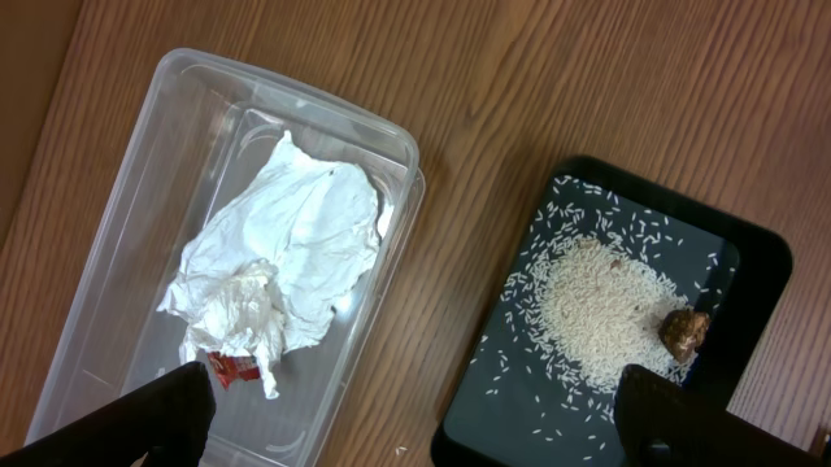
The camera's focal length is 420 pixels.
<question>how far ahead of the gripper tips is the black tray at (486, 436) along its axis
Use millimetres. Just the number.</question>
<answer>186</answer>
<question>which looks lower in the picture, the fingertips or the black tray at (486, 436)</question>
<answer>the black tray at (486, 436)</answer>
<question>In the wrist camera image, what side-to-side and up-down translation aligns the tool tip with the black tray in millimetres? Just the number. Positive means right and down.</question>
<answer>+63, +241</answer>
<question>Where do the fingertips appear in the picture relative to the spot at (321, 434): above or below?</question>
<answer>above</answer>
